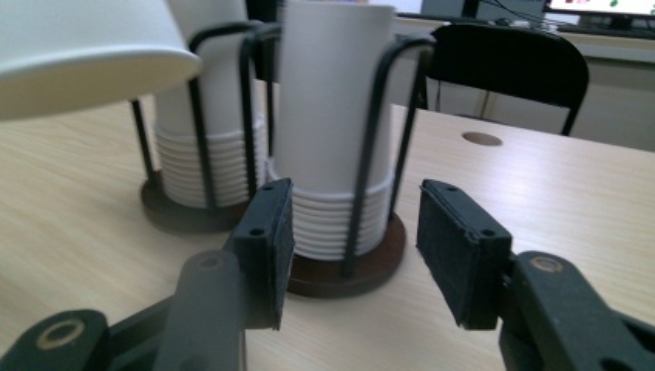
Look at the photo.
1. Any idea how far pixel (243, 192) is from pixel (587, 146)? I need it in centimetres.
44.4
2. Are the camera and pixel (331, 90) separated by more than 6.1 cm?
Yep.
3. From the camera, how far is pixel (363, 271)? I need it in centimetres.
18.9
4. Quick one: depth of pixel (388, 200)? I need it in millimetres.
204
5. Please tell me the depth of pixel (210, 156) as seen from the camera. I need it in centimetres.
21.4
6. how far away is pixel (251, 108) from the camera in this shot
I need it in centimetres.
17.3
